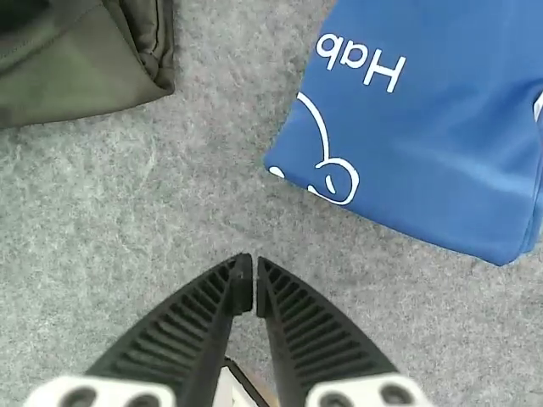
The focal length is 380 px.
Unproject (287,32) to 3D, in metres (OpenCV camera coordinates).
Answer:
(0.005, -0.113, 0.253)

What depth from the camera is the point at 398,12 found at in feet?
0.689

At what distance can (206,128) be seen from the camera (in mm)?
252

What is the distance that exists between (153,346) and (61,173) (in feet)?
0.659

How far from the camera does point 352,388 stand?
0.073m

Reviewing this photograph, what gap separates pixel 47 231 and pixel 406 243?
0.794ft

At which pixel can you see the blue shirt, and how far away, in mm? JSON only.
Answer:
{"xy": [424, 119], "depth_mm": 207}

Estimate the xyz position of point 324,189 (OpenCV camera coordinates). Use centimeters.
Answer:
(2.5, -0.8, 21.6)

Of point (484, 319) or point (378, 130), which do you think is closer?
point (378, 130)

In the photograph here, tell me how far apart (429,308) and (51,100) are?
0.292 meters

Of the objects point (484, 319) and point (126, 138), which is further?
point (484, 319)

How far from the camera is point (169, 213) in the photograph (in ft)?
0.833

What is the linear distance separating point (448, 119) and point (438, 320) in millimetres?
154

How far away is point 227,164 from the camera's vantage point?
25.6cm

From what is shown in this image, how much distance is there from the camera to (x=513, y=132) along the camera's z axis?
0.201 m

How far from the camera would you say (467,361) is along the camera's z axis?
11.35 inches

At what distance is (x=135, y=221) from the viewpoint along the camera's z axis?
252mm

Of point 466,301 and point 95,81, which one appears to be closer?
point 95,81
